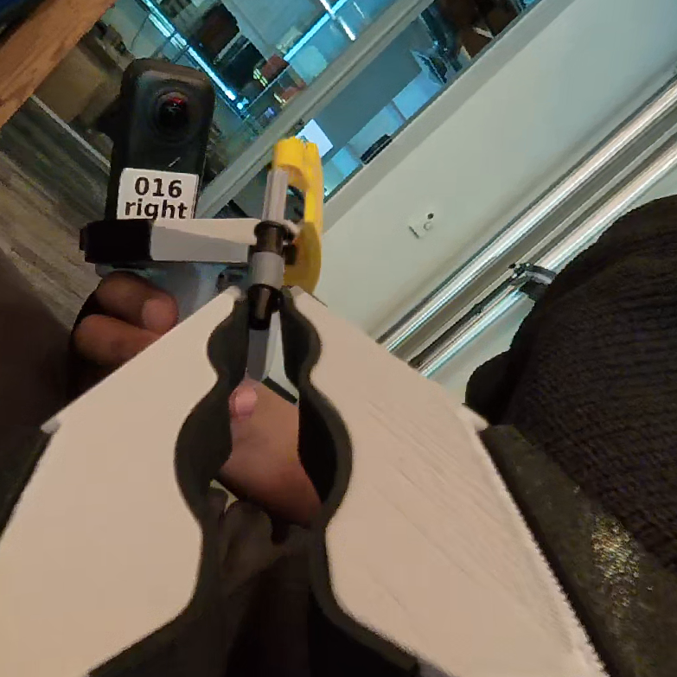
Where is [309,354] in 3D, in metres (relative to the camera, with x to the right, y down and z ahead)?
(-0.005, 0.003, 0.115)

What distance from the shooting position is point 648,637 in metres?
0.071

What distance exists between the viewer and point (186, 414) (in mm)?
96

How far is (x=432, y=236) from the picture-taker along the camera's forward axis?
3172 mm

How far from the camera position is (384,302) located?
325.2 cm

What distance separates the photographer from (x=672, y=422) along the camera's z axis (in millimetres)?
267

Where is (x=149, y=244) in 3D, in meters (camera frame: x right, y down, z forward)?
(-0.069, -0.033, 0.247)

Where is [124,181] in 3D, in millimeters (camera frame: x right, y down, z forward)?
(-105, -75, 334)

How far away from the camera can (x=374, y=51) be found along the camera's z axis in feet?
12.486

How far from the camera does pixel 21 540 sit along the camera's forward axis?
0.074 meters

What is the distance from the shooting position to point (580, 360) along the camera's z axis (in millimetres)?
311

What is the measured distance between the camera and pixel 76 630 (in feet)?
0.215
